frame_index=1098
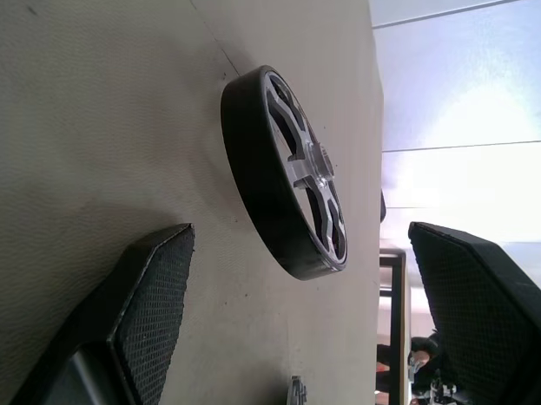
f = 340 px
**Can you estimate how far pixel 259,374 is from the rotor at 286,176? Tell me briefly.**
Just about 97 mm.

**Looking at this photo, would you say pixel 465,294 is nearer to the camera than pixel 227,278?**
yes

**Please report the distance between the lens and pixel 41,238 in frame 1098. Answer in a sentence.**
I'd say 70 mm.

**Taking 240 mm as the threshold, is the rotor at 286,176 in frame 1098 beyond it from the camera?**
no

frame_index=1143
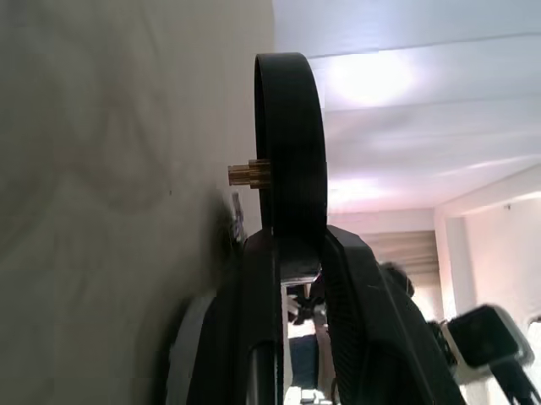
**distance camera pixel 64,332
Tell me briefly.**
82 mm or so.

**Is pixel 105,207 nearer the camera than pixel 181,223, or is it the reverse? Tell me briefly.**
Closer: pixel 105,207

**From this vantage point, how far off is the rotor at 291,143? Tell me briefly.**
Maybe 88 mm.

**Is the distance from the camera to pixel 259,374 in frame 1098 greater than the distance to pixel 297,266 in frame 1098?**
yes

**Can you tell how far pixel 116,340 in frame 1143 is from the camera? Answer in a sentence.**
I'd estimate 101 mm.

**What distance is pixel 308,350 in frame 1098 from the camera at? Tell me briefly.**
Estimated at 214 mm.

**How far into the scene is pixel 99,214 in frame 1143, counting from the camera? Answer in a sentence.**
Its depth is about 96 mm.

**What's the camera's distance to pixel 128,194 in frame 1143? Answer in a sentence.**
Pixel 128,194 in frame 1143 sits about 112 mm away.

